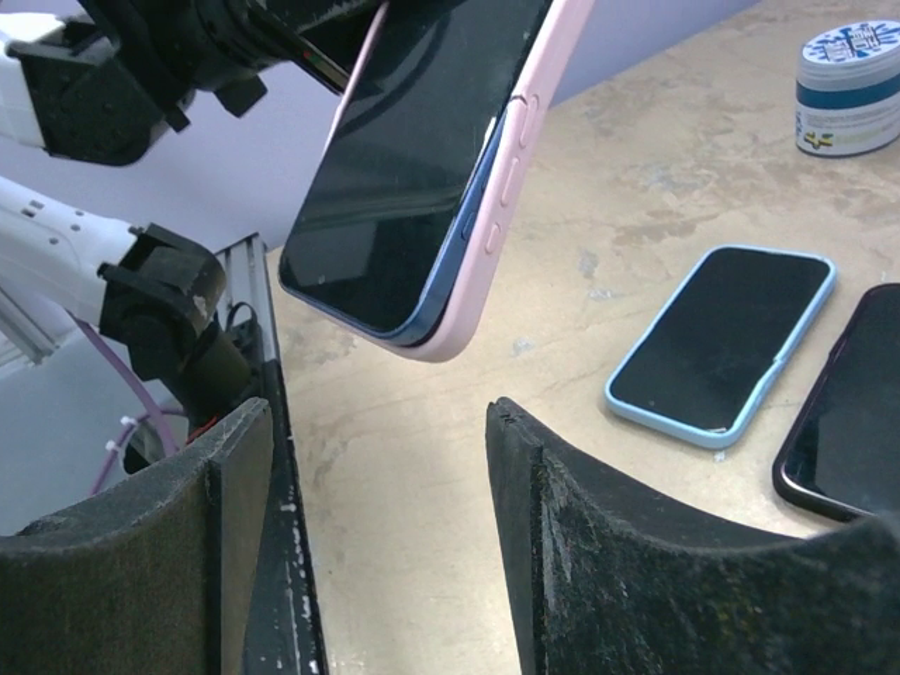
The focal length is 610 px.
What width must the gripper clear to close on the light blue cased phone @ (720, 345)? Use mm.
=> About 81 millimeters across.
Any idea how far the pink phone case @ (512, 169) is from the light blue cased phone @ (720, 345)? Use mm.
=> roughly 263 millimeters
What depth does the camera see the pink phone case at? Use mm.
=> About 142 millimeters from the camera.
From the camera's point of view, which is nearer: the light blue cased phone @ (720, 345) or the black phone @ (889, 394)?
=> The black phone, it seems.
